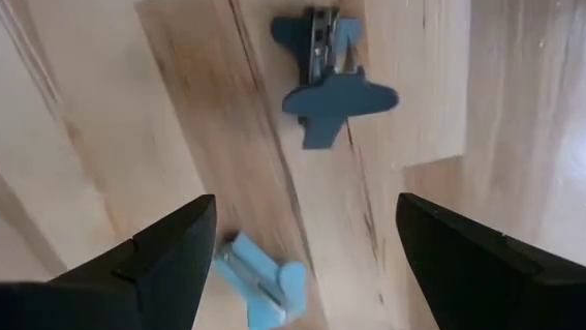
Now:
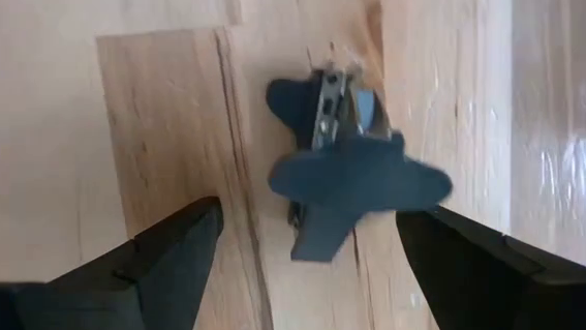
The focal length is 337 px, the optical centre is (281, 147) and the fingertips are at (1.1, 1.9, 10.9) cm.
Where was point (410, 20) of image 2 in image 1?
out of view
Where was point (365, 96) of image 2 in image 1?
[348, 23]
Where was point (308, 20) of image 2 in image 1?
out of view
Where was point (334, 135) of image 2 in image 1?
[326, 57]
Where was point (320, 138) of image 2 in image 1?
[315, 60]
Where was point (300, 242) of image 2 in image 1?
[307, 137]
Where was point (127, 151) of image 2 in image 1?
[176, 88]
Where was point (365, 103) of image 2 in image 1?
[348, 29]
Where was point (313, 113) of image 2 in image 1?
[308, 41]
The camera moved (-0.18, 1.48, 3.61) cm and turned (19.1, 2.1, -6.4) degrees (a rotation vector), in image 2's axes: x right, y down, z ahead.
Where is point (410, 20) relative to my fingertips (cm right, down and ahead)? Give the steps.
Match in image 1: out of view, so can't triangulate
Estimated depth: about 10.2 cm
Right of the camera = (x - centre x) * depth / focal length = (410 - 281) * 10.2 / 337 = 3.9 cm
Down from the camera = (y - centre y) * depth / focal length = (20 - 147) * 10.2 / 337 = -3.8 cm
Offset = (right, down, depth) - fingertips = (3.9, -3.8, 10.2) - (1.1, 1.9, 10.9) = (2.8, -5.7, -0.7) cm
If I closed now, would that point be between the fingertips? no
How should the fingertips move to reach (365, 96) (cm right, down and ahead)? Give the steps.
Match in image 1: (348, 23)
Lens distortion: small
With the camera's turn undone = (348, 23) rotated by (-19.1, -2.1, 6.4) degrees = (338, 148)
Shift in y = 148 - 96 = 52 px
Pixels from centre = 148 - 147 = 1 px
Depth = (focal length * move down - pixels from centre * move ahead) / shift = (337 * 1.48 - 1 * 3.61) / 52 = (498.76 - 3.61) / 52 = 495.15 / 52 = 9.5 cm
Right of the camera = (x - centre x) * depth / focal length = (365 - 281) * 9.5 / 337 = 2.4 cm
Down from the camera = (y - centre y) * depth / focal length = (96 - 147) * 9.5 / 337 = -1.4 cm
Offset = (right, down, depth) - fingertips = (2.4, -1.4, 9.5) - (1.1, 1.9, 10.9) = (1.3, -3.3, -1.4) cm
If I closed now, would that point be between the fingertips? no
